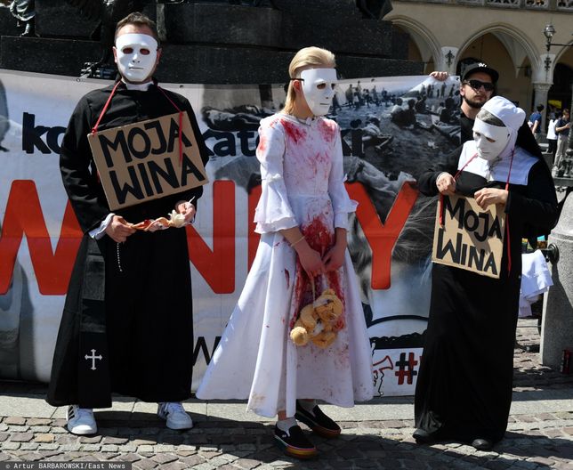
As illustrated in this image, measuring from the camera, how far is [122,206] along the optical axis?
4.29 metres

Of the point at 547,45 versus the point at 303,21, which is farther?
the point at 547,45

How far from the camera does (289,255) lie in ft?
13.8

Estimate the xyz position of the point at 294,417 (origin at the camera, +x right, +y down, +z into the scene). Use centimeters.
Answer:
(4, 95, 451)

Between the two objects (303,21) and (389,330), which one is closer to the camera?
(389,330)

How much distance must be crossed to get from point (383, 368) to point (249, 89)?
6.31 feet

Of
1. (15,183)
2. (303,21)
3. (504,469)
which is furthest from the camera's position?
(303,21)

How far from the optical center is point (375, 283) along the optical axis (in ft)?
18.0

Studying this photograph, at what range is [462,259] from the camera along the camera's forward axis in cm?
450

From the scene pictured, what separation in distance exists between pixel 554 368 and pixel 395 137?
2.12 m

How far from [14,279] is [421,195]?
102 inches

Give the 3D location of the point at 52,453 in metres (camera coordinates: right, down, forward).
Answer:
(-1.13, 1.06, 4.17)

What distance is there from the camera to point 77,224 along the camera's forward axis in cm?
524

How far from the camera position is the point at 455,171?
4.69 metres

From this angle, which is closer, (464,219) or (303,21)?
(464,219)

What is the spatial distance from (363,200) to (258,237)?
0.71 meters

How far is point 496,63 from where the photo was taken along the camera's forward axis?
42.3 m

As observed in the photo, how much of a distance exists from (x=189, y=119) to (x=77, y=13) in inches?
84.2

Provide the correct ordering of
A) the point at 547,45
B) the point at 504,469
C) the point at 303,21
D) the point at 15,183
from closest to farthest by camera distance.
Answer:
1. the point at 504,469
2. the point at 15,183
3. the point at 303,21
4. the point at 547,45

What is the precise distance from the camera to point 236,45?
5.93m

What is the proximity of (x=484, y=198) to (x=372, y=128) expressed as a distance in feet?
4.37

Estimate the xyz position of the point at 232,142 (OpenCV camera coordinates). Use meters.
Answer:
(-0.34, -0.57, 5.38)

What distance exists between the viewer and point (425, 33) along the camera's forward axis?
38.4 m
